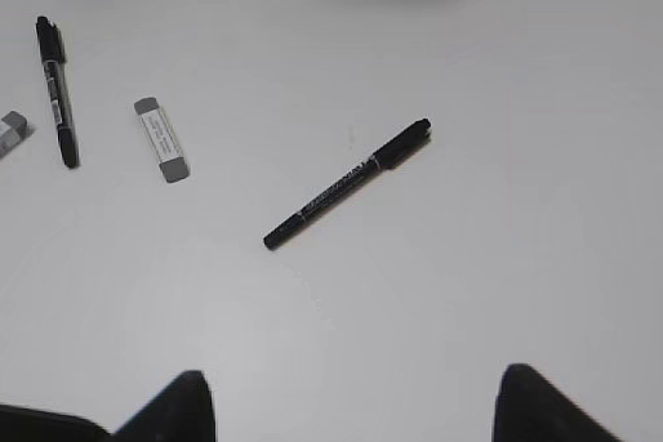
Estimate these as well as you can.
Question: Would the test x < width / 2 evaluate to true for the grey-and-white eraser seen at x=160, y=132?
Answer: Yes

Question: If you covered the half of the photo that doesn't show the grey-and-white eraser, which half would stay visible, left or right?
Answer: Left

